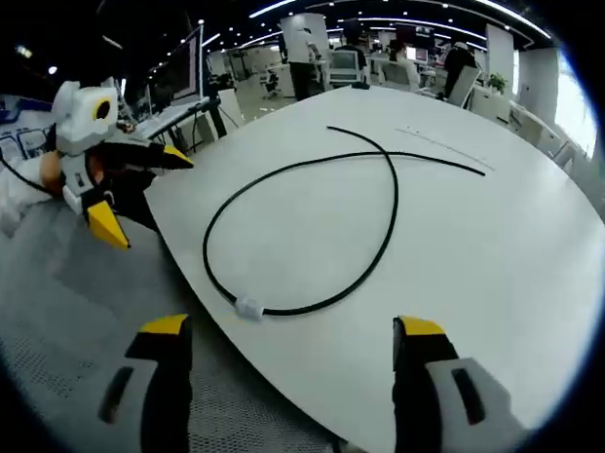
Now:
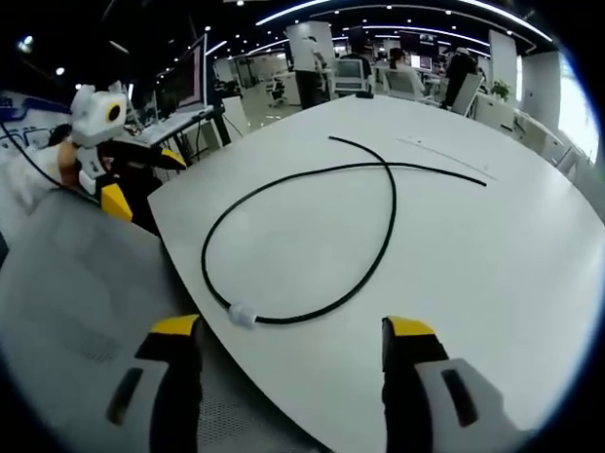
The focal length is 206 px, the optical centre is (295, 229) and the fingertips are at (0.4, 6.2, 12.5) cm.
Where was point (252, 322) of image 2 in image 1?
[260, 314]
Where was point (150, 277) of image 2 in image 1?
[148, 274]
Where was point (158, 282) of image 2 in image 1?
[157, 278]
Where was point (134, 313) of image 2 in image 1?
[133, 311]
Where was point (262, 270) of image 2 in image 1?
[265, 261]
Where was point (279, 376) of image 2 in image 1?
[289, 369]
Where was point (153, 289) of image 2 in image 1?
[152, 286]
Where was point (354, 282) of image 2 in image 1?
[358, 272]
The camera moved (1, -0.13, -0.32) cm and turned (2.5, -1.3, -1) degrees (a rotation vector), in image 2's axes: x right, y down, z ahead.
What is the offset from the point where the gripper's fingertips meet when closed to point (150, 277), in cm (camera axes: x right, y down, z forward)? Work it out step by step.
Same point in image 1: (148, 274)
Lens distortion: too large to triangulate
Depth by eye ≈ 24.3 cm
Right of the camera ≈ -21.4 cm
Down from the camera ≈ 7.1 cm
Offset = (right, down, depth) - fingertips = (-21.4, 7.1, 24.3) - (0.4, 6.2, 12.5) = (-21.8, 0.9, 11.8) cm
Between the fingers? no
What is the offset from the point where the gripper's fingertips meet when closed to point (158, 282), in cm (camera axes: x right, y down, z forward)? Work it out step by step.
Same point in image 1: (157, 278)
Lens distortion: too large to triangulate
Depth by eye ≈ 24.9 cm
Right of the camera ≈ -20.4 cm
Down from the camera ≈ 7.8 cm
Offset = (right, down, depth) - fingertips = (-20.4, 7.8, 24.9) - (0.4, 6.2, 12.5) = (-20.8, 1.6, 12.4) cm
Between the fingers? no
